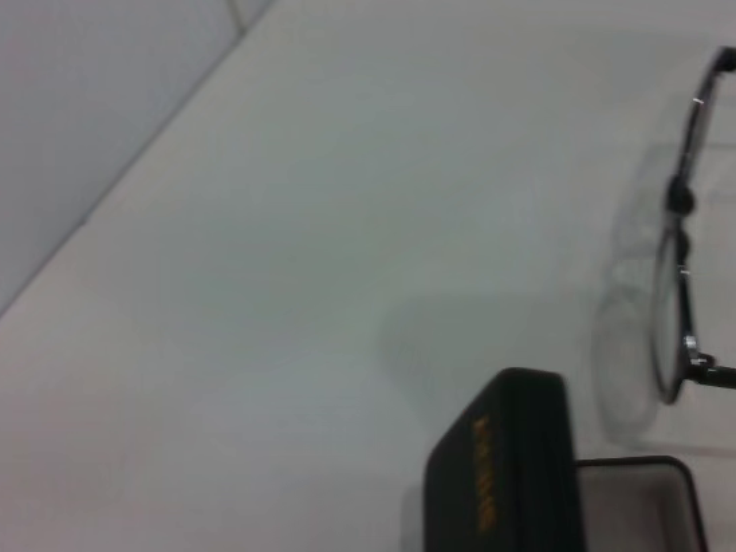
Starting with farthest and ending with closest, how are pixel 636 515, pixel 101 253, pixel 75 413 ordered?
pixel 101 253 > pixel 75 413 > pixel 636 515

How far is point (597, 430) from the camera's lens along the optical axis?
0.28 meters

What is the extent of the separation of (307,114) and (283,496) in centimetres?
19.4

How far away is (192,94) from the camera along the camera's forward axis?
0.42 metres

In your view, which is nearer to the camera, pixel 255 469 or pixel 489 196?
pixel 255 469

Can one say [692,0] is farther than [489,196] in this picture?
Yes

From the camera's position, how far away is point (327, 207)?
0.36 meters

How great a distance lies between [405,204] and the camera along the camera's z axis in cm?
35.4

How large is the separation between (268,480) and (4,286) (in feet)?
0.49

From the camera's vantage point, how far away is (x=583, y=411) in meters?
0.28

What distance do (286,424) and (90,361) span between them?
91 millimetres

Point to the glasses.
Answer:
(677,283)

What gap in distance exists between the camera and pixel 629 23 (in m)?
0.40

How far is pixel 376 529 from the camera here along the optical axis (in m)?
0.27

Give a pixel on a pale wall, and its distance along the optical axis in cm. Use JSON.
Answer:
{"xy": [47, 121], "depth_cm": 34.2}

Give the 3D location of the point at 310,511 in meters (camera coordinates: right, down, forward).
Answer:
(-0.020, 0.080, 0.277)

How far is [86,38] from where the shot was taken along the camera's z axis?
1.136ft

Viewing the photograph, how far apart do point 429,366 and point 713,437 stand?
9.7 centimetres

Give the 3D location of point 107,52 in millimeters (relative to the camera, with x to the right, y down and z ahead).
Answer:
(-114, -98, 359)
